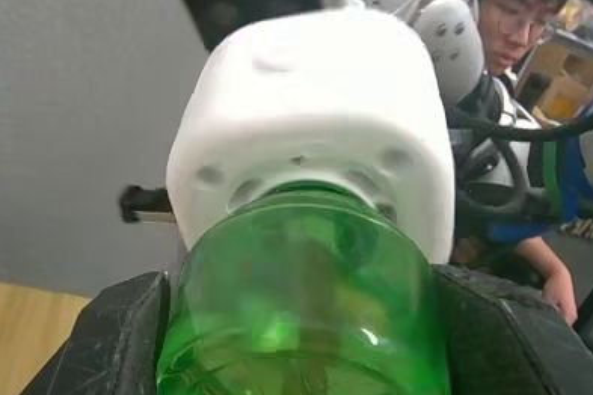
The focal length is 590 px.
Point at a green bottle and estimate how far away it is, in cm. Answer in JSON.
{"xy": [298, 344], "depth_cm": 7.7}
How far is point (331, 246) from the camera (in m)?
0.088
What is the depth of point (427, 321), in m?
0.087
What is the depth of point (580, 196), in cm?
31.3
